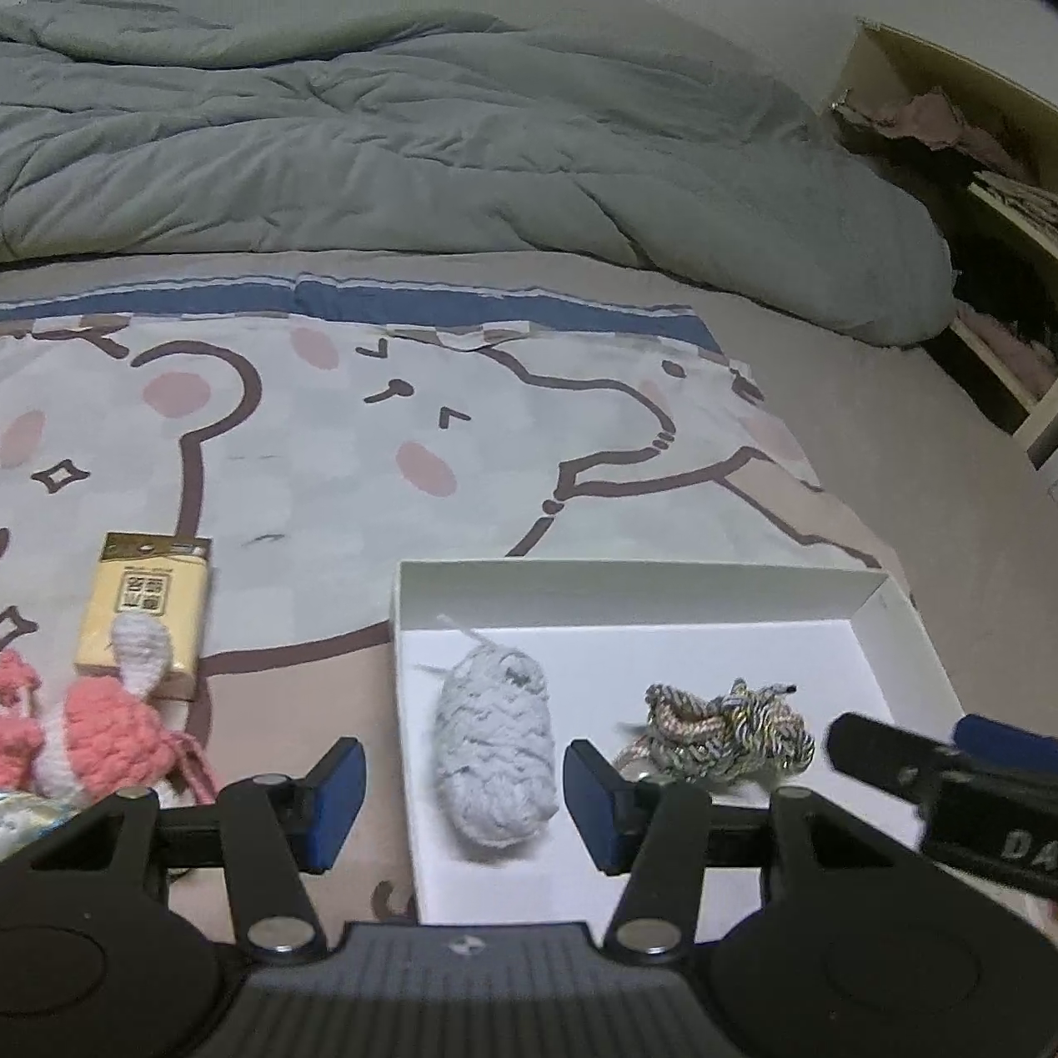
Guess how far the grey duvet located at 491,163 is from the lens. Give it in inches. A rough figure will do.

21 in.

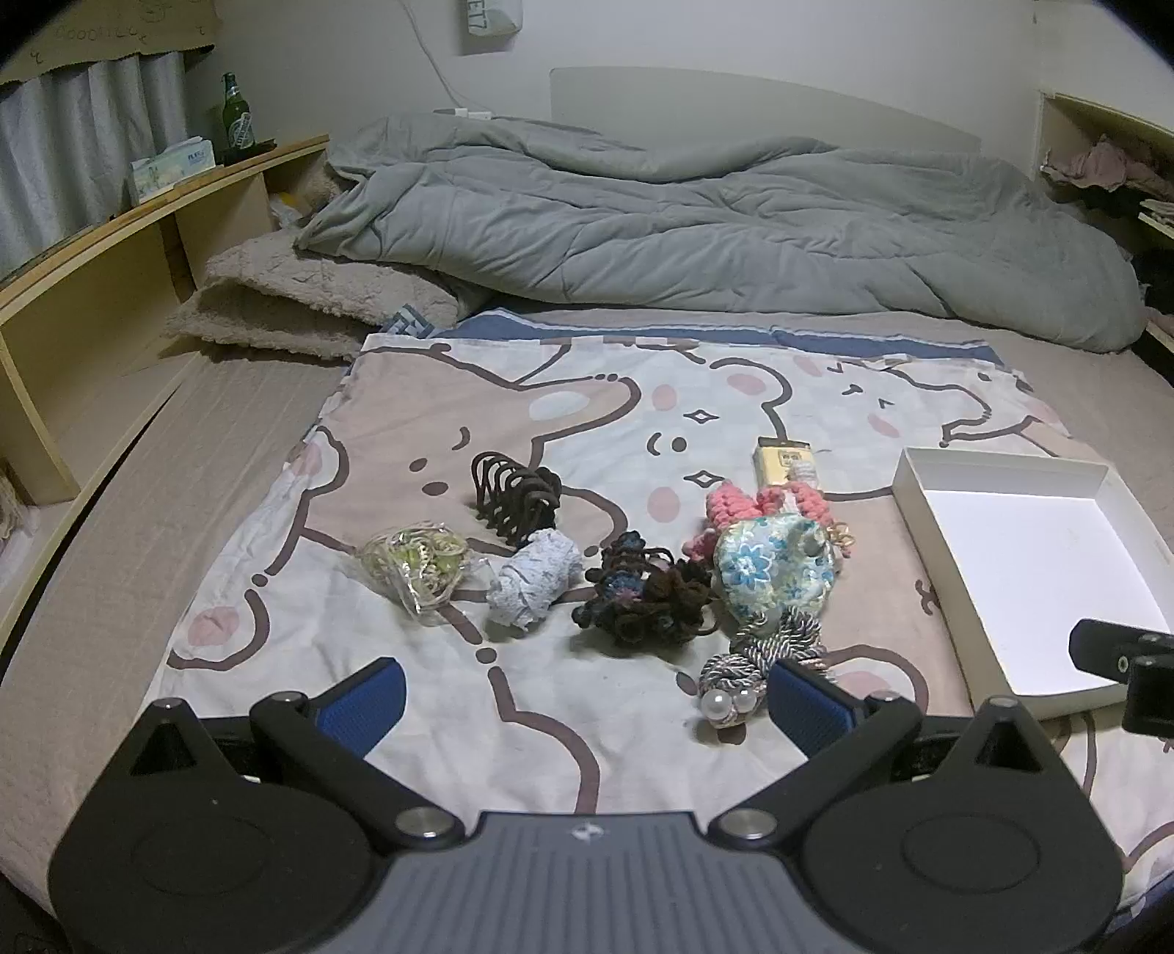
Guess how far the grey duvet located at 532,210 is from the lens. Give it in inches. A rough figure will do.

29 in.

